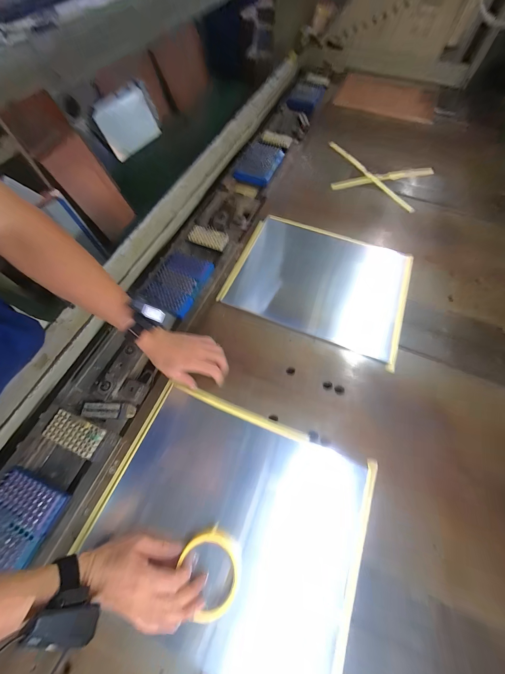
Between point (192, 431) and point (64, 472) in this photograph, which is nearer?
point (64, 472)

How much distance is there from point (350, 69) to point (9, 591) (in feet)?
6.702

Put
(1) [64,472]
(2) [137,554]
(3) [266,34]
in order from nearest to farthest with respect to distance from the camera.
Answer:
(2) [137,554] < (1) [64,472] < (3) [266,34]

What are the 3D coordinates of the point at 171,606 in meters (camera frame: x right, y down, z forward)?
(-0.107, 0.354, 0.324)

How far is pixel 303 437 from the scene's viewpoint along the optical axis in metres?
0.463

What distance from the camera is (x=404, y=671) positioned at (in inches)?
13.10

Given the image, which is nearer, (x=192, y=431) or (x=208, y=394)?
(x=208, y=394)

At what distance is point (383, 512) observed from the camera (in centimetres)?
42.1

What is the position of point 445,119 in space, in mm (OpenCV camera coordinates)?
(750, -844, 958)

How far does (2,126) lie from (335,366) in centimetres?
163.0

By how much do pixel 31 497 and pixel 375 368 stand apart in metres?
0.663

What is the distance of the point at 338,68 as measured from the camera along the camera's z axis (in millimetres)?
1229

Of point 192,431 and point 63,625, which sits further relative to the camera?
point 192,431

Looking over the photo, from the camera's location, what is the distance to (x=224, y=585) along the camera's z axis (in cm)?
38.6

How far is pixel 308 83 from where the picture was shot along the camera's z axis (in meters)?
1.109

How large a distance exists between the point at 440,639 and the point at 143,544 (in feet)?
1.440

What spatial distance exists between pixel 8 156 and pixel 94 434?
1.427m

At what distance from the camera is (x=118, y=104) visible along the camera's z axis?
1.864 meters

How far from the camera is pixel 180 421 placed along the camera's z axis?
727 millimetres

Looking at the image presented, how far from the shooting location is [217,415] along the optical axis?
740 millimetres

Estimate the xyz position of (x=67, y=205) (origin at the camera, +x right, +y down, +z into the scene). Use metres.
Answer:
(-0.976, -0.695, 1.300)

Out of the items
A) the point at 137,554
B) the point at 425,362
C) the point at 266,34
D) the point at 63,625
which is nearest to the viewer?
the point at 63,625

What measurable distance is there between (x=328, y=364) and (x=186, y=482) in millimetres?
481
